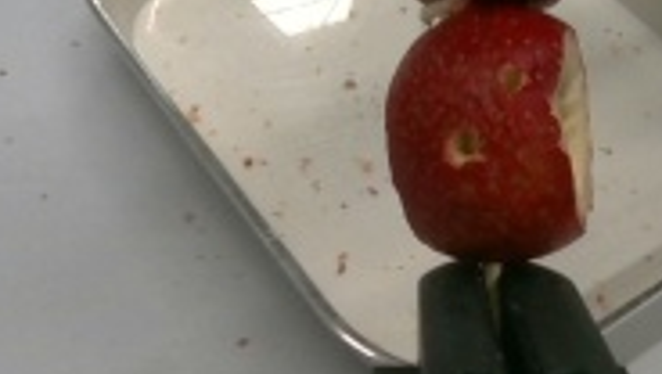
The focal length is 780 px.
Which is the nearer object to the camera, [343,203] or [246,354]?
[246,354]

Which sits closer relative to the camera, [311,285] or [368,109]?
[311,285]

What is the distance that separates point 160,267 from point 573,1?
14.6 centimetres

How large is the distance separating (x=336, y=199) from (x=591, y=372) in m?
0.105

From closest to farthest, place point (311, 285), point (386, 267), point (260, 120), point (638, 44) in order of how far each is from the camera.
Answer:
point (311, 285) < point (386, 267) < point (260, 120) < point (638, 44)

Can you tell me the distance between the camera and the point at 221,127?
0.186 meters

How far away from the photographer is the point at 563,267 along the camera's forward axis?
0.549 feet

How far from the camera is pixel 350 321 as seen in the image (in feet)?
0.507

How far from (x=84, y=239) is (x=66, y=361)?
0.093ft

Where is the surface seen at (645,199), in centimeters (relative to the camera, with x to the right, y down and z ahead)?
(7.6, 0.3, 18.3)

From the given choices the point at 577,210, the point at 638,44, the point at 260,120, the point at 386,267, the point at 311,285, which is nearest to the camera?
the point at 577,210

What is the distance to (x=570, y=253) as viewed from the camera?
0.171 meters

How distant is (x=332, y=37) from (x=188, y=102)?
4.3cm

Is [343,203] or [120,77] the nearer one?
[343,203]

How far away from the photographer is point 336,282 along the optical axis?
160 mm

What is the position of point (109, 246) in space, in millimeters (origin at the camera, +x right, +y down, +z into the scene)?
(-45, 13, 166)

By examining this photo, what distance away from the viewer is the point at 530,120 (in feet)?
0.285

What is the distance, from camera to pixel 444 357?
7.9cm

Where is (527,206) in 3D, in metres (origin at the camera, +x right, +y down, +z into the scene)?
(0.023, 0.002, 0.088)

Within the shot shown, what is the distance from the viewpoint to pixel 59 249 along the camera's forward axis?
0.538 feet

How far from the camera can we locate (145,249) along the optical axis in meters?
0.166

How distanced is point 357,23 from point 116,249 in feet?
0.299

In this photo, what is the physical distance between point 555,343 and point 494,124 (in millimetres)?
25
